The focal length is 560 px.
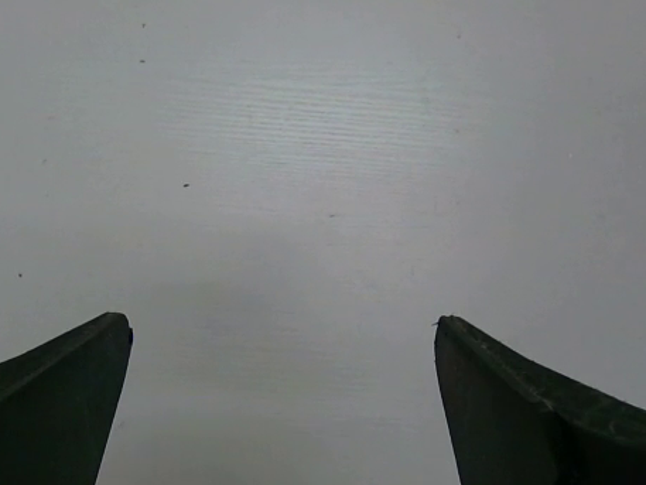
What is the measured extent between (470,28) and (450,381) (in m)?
0.367

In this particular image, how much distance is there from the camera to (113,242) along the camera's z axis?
39.8cm

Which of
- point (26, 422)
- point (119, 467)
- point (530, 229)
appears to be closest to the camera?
point (26, 422)

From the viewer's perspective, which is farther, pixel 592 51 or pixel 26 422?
pixel 592 51

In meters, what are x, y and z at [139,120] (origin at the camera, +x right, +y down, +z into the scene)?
(-0.134, -0.089, 0.403)

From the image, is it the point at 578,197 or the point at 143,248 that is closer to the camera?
the point at 143,248

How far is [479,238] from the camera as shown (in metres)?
0.430

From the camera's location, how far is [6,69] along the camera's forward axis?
0.393m

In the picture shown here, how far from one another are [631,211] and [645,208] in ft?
0.040

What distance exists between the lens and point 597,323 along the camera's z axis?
43.9cm

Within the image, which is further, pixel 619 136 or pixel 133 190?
pixel 619 136

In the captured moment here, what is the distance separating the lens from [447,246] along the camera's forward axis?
1.400 ft

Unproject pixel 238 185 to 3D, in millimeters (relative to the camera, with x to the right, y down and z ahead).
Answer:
(-63, -41, 410)

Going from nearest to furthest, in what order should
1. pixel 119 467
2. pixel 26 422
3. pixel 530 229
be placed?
pixel 26 422, pixel 119 467, pixel 530 229

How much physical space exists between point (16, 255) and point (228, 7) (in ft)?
0.782

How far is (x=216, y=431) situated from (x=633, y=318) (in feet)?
1.100

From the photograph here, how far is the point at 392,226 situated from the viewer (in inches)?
16.62

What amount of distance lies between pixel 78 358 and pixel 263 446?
0.317 meters

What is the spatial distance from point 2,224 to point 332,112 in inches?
10.04

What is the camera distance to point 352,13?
1.389 feet

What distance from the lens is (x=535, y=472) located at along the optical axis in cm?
8.5

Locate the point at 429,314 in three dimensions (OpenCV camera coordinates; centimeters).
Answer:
(8.0, 5.5, 42.3)

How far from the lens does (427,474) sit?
419 mm
